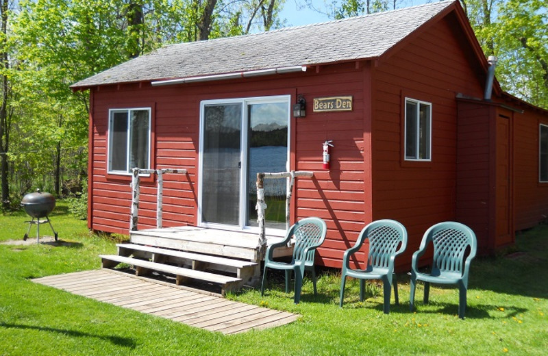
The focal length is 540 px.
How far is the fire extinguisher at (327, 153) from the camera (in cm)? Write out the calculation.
Edges: (328, 140), (327, 169)
True size ≈ 40.1 cm
Size in the image = sqrt((328 - 327)^2 + (169 - 140)^2) = 29 px
Depth = focal length * true size / size in the image = 540 * 40.1 / 29 = 746.7 cm
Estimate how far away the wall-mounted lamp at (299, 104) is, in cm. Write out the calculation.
Edges: (299, 94), (299, 117)
True size ≈ 32.4 cm
Size in the image = 117 - 94 = 23 px
Depth = focal length * true size / size in the image = 540 * 32.4 / 23 = 760.7 cm
